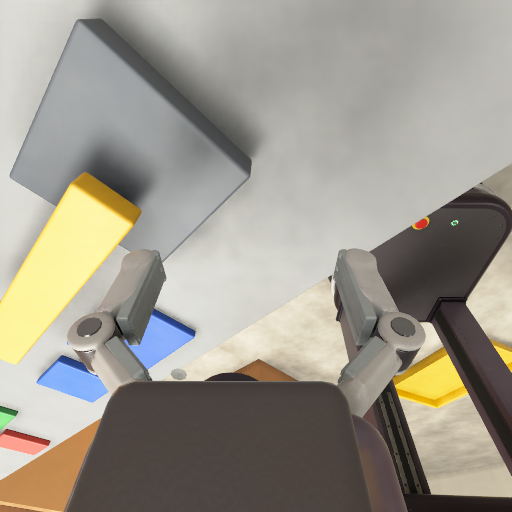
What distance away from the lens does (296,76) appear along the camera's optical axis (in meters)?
0.139

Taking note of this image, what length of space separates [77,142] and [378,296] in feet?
0.484

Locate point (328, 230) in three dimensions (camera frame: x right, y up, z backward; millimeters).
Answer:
(48, 17, -195)

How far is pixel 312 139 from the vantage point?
0.517 feet

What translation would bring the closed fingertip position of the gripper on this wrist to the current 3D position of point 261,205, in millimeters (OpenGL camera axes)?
(6, 35, -65)

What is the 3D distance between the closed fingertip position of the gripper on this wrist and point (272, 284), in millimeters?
112

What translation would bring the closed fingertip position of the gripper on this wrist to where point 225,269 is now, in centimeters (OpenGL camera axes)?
(-2.0, -0.7, -10.1)

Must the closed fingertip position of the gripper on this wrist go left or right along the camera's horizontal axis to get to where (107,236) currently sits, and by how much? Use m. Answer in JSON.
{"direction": "left", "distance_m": 0.068}

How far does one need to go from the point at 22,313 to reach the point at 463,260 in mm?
1124

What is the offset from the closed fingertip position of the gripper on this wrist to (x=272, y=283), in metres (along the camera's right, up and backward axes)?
(0.016, -0.019, -0.109)

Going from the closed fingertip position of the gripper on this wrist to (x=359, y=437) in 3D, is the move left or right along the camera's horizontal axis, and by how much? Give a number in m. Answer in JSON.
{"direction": "right", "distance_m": 0.021}

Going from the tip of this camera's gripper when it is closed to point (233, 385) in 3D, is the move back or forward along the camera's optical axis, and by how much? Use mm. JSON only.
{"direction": "back", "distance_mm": 82}

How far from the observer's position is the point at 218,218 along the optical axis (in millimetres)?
192

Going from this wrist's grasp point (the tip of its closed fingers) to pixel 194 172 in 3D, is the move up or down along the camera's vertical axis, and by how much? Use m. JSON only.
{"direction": "up", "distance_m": 0.044}

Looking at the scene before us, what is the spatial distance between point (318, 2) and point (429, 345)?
1.981 meters

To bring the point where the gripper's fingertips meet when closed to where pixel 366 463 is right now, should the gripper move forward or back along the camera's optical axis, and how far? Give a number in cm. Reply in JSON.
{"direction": "back", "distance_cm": 7.1}

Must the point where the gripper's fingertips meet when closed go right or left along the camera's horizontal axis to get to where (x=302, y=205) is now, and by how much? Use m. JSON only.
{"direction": "right", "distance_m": 0.032}

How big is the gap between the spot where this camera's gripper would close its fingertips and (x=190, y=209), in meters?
0.059

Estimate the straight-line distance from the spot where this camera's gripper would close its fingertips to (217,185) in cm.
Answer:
5.2

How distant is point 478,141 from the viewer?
0.156 metres
